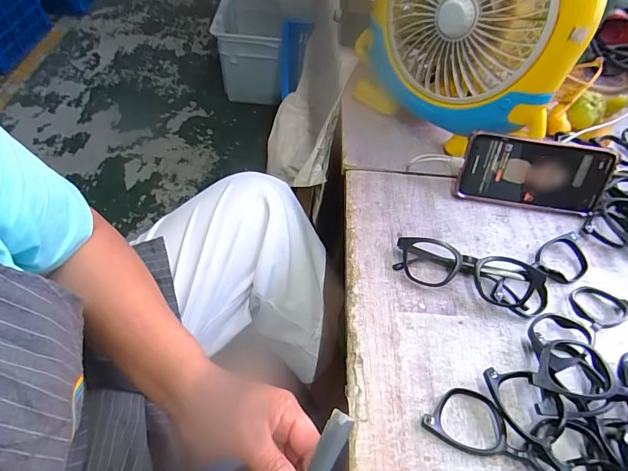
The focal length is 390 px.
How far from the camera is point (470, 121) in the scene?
479 millimetres

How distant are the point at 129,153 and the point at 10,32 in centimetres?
95.9

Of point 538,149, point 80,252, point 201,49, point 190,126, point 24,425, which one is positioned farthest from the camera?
point 201,49

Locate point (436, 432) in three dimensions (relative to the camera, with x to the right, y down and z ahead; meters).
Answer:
(0.099, 0.161, 0.318)

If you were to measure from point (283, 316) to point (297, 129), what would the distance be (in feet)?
2.159

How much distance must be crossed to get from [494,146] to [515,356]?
0.739ft

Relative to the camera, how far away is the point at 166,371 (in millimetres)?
282

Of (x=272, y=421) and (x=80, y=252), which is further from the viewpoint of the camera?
(x=80, y=252)

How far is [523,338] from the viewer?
1.232 feet

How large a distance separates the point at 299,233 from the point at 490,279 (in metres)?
0.229

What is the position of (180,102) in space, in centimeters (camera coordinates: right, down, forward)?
(-59.1, -58.7, 169.1)

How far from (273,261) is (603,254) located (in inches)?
14.87

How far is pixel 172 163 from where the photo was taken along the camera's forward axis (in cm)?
146.6

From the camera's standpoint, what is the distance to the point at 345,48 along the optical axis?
25.91 inches

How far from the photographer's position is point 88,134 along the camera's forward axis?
1.527 meters

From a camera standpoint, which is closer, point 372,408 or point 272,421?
point 272,421

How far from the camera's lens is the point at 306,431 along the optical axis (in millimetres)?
276

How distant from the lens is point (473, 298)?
0.398 metres

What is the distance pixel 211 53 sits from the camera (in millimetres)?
1900

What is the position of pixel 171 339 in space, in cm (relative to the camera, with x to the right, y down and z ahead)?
(-11.1, 8.1, 29.8)

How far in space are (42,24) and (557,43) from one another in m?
2.185

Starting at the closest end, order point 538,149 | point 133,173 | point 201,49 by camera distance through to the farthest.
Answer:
point 538,149 < point 133,173 < point 201,49
